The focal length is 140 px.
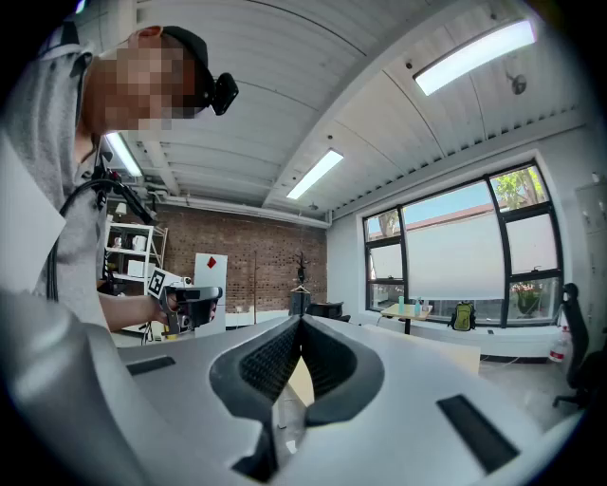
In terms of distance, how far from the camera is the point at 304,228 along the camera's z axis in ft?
13.11

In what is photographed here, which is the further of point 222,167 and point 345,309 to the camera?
point 345,309

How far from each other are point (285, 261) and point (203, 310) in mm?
3280

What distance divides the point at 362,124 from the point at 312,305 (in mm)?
2031

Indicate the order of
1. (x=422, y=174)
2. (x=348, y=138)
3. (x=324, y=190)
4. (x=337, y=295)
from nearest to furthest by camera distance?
1. (x=348, y=138)
2. (x=422, y=174)
3. (x=324, y=190)
4. (x=337, y=295)

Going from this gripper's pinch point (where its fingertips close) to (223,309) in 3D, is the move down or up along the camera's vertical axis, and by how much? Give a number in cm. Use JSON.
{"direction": "down", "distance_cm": 104.2}

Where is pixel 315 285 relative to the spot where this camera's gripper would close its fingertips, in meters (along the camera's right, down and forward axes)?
(0.360, 1.011, 3.787)

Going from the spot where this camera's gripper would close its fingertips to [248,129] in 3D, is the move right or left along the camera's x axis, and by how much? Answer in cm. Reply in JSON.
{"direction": "left", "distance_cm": 65.3}

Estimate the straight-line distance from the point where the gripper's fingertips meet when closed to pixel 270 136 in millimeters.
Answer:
2099

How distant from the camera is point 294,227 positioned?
12.587 ft

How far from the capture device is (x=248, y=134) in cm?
148.4

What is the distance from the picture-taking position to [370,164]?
1.99 metres

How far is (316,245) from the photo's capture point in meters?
4.11

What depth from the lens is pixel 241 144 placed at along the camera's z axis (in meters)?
1.64

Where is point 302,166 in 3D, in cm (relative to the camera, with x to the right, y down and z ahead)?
(-0.9, -130.5, 214.2)

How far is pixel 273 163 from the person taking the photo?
207.7 centimetres

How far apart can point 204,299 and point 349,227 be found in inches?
139.69

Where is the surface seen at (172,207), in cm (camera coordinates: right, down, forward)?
(-284.8, -86.6, 242.5)

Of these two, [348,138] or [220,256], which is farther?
[220,256]

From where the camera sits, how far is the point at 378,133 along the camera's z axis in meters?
1.39

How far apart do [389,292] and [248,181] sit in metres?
3.58

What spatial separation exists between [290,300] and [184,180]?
360.8 cm

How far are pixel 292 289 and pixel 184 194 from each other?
3.54 meters

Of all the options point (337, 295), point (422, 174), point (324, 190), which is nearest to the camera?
point (422, 174)

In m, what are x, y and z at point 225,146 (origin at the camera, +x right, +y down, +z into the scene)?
(-1.088, -1.412, 1.626)

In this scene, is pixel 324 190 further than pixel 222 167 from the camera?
Yes

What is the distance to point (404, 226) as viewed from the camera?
2.55 meters
